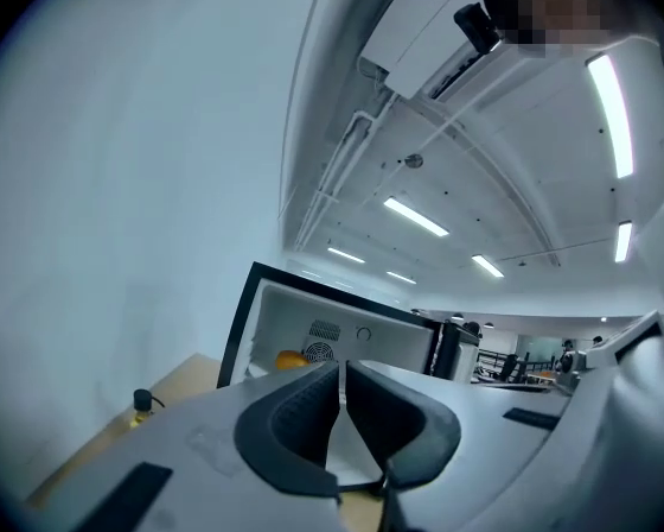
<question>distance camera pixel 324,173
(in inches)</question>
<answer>82 inches.</answer>
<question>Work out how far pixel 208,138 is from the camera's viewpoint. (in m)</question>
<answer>0.37 metres.</answer>
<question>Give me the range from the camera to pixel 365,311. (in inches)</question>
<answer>12 inches.</answer>
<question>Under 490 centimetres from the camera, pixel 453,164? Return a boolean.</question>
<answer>True</answer>
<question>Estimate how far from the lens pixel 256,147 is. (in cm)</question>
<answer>71 centimetres.</answer>
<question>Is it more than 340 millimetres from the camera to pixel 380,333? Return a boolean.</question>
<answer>True</answer>
